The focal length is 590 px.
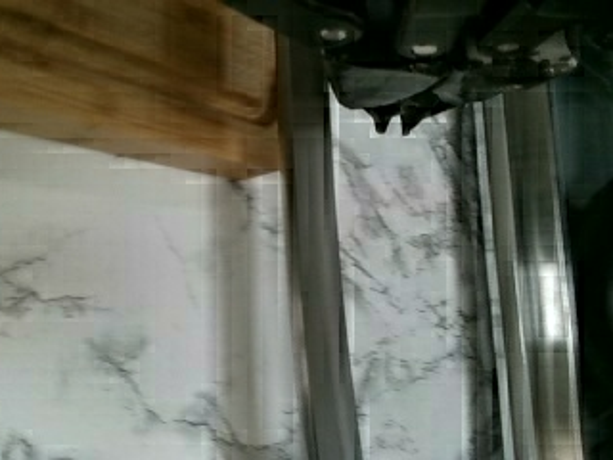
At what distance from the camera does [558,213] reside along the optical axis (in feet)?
1.03

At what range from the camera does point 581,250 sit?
330 millimetres

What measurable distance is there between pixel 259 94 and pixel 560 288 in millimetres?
199

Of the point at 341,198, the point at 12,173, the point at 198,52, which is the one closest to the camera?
the point at 12,173

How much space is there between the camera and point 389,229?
28.7cm

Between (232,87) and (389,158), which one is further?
(389,158)

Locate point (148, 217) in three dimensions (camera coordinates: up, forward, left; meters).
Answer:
(0.004, 0.189, 0.051)

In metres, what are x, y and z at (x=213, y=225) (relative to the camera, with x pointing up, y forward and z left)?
(0.002, 0.208, 0.033)

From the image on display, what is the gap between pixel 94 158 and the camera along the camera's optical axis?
0.18 metres

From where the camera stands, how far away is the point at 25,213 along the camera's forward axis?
0.16 meters

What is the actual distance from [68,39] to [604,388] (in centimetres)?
32.0

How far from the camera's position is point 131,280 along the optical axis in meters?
0.18

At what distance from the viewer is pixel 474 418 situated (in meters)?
0.32

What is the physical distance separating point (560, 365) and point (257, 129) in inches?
8.19

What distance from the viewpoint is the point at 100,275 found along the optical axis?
17.5cm

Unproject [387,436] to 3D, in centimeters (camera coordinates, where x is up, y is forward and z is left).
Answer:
(-9.3, 26.9, -3.7)

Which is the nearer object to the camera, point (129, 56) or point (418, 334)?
point (129, 56)

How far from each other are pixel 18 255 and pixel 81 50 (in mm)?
57

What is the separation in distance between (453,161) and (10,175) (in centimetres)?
24.5

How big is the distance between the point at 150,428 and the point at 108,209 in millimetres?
68

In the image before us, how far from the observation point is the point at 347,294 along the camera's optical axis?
0.850ft

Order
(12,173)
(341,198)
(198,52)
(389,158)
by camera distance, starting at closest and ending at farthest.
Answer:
(12,173)
(198,52)
(341,198)
(389,158)

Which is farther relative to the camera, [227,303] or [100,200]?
[227,303]
